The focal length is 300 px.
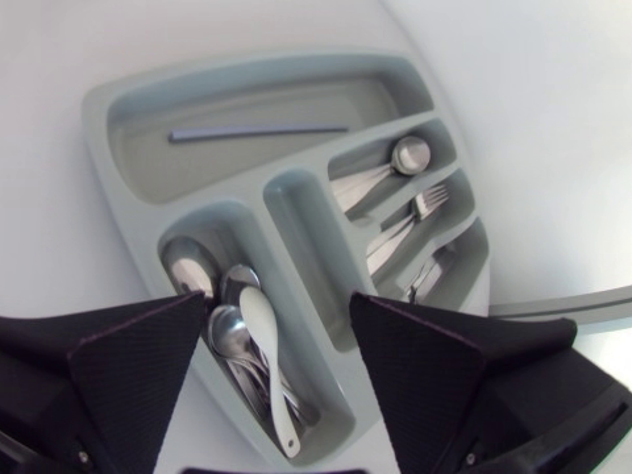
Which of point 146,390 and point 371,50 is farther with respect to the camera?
point 371,50

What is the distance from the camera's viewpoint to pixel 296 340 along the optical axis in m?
0.183

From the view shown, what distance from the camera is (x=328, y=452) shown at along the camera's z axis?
0.574 feet

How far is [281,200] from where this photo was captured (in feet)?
0.670

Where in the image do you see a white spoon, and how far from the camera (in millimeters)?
[258, 319], 172 millimeters

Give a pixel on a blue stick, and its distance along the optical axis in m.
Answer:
(254, 132), 0.217 m

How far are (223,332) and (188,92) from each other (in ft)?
0.508

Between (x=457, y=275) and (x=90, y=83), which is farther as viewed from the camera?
(x=457, y=275)

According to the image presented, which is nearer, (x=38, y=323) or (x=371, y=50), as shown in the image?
(x=38, y=323)

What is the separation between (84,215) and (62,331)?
12.7 centimetres

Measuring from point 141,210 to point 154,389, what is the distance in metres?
0.092

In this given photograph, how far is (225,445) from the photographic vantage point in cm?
16.3

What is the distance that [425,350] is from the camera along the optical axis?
66mm

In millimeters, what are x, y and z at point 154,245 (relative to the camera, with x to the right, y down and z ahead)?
(-78, 5, 131)

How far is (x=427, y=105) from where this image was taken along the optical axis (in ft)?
1.050

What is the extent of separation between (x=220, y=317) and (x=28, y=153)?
0.520 ft

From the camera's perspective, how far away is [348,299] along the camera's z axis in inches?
8.27

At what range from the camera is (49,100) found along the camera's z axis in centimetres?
12.0

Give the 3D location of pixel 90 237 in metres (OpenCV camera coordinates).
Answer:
(-0.128, 0.002, 0.135)

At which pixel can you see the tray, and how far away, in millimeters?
(104,145), 120 millimeters
